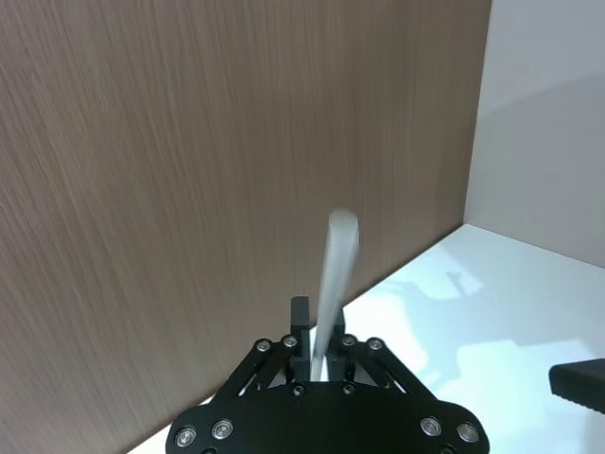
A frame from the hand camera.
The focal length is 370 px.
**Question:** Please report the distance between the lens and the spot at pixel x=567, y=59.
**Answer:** The spot at pixel x=567, y=59 has a depth from the camera of 469 mm.

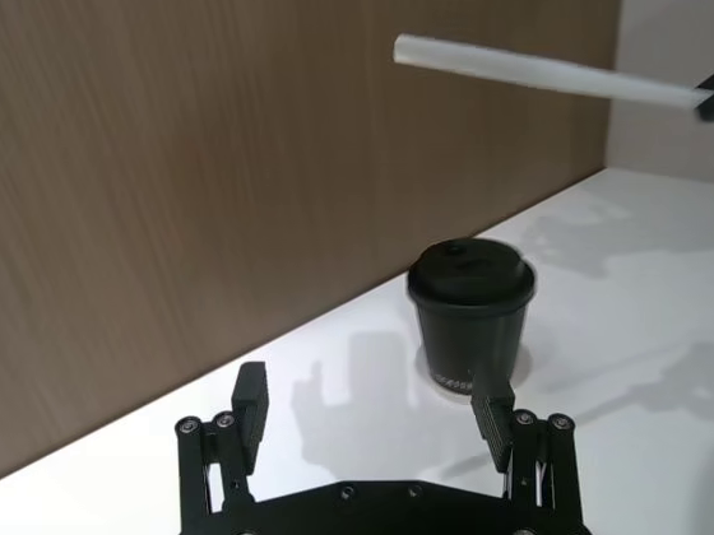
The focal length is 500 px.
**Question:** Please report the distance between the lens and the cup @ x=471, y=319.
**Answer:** The cup @ x=471, y=319 has a depth from the camera of 314 mm.

